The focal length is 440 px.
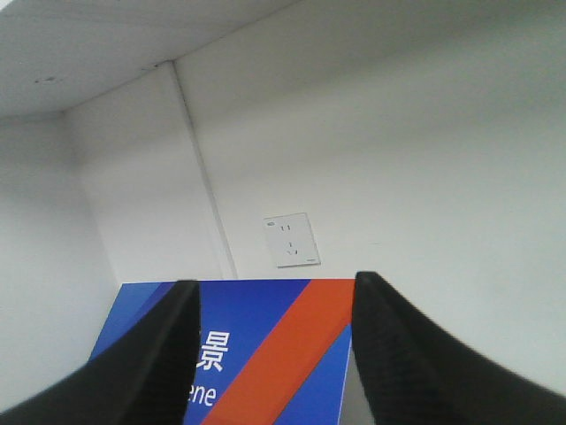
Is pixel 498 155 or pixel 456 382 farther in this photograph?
pixel 498 155

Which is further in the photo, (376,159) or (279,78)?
(279,78)

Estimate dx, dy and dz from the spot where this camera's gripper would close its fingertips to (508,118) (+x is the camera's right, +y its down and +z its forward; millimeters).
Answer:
(287, -121, 412)

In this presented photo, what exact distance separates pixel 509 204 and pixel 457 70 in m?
0.181

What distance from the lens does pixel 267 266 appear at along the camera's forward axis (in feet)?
2.677

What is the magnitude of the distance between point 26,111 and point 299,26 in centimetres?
67.2

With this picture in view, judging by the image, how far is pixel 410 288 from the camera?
2.119ft

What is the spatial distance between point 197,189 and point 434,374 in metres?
0.805

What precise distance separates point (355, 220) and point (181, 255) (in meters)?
0.427

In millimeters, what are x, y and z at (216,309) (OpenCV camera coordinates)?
(-102, 211, 790)

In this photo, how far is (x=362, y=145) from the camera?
0.650 m

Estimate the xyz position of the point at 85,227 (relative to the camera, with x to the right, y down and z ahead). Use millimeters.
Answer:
(-461, 86, 1079)

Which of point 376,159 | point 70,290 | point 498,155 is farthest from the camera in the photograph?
point 70,290

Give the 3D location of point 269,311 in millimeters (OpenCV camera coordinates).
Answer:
(-5, 192, 707)

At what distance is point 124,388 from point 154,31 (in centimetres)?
64.3

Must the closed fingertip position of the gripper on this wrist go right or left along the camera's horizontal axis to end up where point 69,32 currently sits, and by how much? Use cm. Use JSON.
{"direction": "left", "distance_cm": 25.5}

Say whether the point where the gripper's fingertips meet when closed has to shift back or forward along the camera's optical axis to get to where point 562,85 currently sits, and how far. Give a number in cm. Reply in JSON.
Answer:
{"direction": "forward", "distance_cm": 36.5}

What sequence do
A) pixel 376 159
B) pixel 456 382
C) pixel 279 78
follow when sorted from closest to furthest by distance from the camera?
1. pixel 456 382
2. pixel 376 159
3. pixel 279 78

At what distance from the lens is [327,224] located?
71.7cm

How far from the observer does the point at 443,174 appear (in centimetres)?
59.4

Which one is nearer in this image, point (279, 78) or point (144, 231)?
point (279, 78)

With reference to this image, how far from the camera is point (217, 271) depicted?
0.888 meters

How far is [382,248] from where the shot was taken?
2.187 feet

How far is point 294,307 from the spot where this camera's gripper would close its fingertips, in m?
0.579

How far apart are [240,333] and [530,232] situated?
1.458 feet

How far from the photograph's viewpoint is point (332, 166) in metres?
0.689

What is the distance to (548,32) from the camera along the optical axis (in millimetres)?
488
